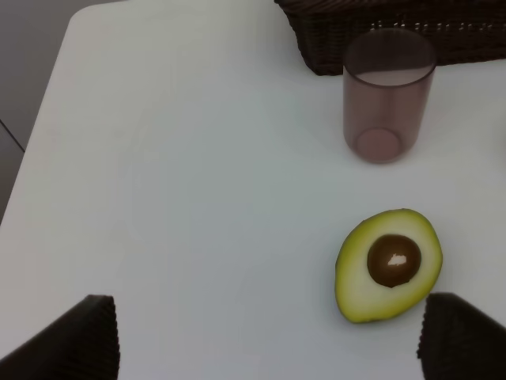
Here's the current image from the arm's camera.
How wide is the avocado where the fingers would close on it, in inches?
3.2
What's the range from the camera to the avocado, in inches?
12.6
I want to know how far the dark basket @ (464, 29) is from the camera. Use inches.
17.6
